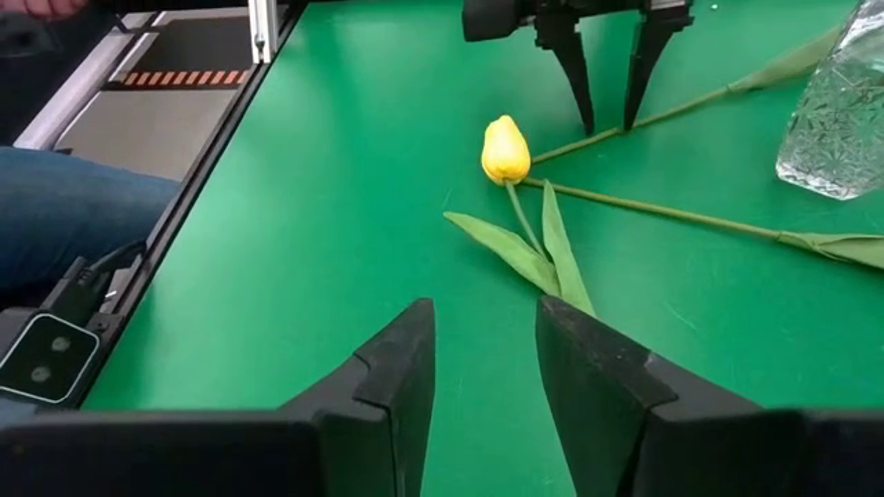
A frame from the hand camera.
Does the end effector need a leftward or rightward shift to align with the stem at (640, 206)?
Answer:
My answer: right.
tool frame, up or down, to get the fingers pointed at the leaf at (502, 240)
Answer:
It's down.
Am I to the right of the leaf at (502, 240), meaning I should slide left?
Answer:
Nope
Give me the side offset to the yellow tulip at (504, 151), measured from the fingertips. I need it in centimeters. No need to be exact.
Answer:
Something like 3 cm to the right.
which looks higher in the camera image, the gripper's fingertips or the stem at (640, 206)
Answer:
In the camera image, the stem at (640, 206) appears higher than the gripper's fingertips.
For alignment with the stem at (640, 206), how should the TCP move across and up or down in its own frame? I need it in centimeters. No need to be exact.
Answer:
Go 12 cm to the right and 2 cm down.
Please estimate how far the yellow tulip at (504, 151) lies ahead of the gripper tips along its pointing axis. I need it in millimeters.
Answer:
196 mm.
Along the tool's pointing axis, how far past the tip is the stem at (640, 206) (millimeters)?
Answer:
182 mm ahead.
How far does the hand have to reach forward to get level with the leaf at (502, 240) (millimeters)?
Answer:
About 152 mm, forward only.
